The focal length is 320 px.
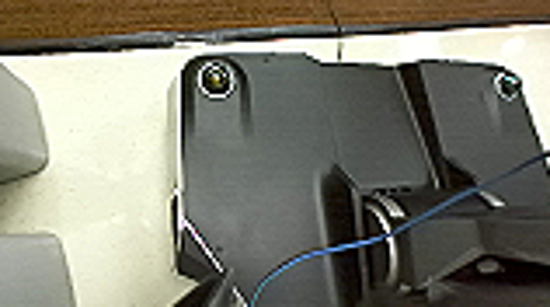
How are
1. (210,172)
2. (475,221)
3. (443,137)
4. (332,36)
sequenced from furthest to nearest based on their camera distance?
1. (332,36)
2. (443,137)
3. (210,172)
4. (475,221)

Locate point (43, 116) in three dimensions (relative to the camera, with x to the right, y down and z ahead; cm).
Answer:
(-49.9, -7.9, 68.5)

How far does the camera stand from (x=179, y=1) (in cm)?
74.5

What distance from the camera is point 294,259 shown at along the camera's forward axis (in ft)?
1.33

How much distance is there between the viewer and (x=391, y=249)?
1.183 feet

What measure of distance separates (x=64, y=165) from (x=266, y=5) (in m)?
0.58

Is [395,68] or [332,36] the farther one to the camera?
[332,36]

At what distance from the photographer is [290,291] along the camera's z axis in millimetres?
401

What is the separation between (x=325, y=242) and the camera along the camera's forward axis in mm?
426

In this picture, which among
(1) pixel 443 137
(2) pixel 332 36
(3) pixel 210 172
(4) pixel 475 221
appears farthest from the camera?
(2) pixel 332 36

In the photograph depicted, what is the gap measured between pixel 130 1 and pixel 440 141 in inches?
28.98

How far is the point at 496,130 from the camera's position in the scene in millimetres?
573

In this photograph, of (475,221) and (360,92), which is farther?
(360,92)

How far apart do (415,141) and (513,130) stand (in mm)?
198

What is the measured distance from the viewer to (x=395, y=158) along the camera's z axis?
1.752 feet

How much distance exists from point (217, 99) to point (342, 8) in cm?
60.1

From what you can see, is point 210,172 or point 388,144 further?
point 388,144

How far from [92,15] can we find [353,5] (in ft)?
2.19

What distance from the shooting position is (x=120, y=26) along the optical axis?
2.431ft

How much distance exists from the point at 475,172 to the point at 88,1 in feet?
2.86

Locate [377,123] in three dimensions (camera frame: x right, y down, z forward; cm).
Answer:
(17.7, -5.1, 54.3)

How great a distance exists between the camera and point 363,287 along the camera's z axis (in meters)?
0.40

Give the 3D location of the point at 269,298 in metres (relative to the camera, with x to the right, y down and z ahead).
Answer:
(-0.006, 0.180, 0.395)
